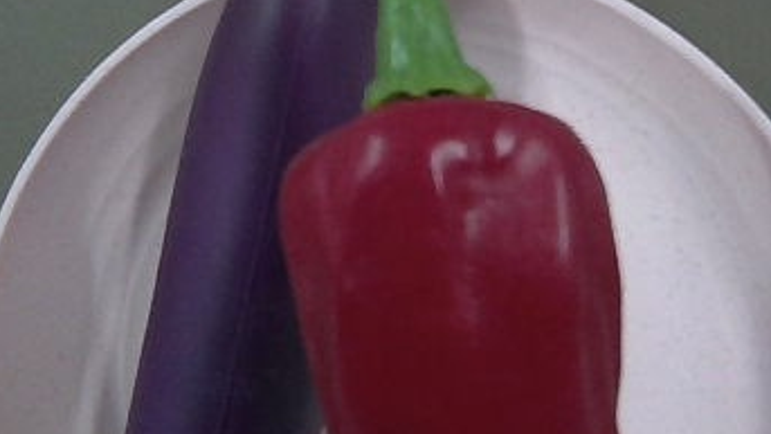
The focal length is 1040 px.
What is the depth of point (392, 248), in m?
0.12
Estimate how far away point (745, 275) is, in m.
0.22
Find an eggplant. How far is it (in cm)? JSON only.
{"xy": [221, 432], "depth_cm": 19.7}
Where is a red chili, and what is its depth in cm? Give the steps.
Location: (446, 221)
Opposite edges: (281, 221), (607, 212)
Apparent size = √((607 − 281)² + (221 − 212)²) = 326 px
Physical size ≈ 4.0 cm
Distance = focal length × physical size ÷ apparent size = 1040 × 4.0 ÷ 326 = 12.8 cm
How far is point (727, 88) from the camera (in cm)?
21.2
